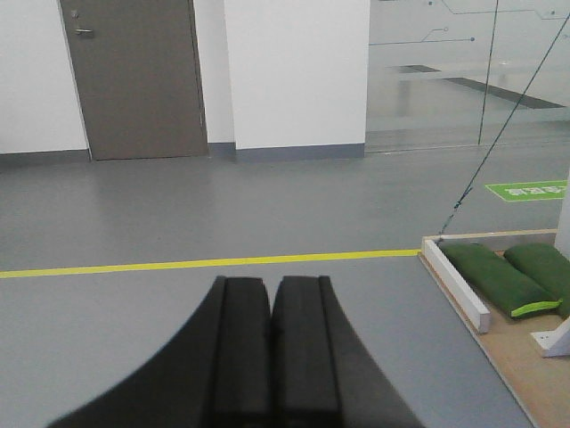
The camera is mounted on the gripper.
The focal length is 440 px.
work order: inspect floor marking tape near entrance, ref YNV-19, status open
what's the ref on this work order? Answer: YNV-19
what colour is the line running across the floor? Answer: yellow
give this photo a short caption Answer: gripper facing an empty indoor floor
Along the viewing direction, how far away is the point at (13, 404)? Tell me briefly. Answer: 125 centimetres from the camera.
Which is at a greater distance from the camera, the point at (450, 349) or the point at (79, 234)? Tell me briefly. Answer: My answer is the point at (79, 234).
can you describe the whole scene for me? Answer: it's an indoor space with a smooth grey floor, white walls, a closed door and a glass panel at the back. dark gripper fingers stick up from the bottom of the view, and a stripe crosses the floor ahead. on the right there's a brown board with white edging and some dark green padded-looking things on it.
Between the point at (289, 412) and the grey room door at (134, 75), how much farther out is the latter? Tell me briefly. Answer: Estimated 315 centimetres.
What's the distance to the point at (507, 336) from the camera position? Tell me briefly. Answer: I'd estimate 139 centimetres.
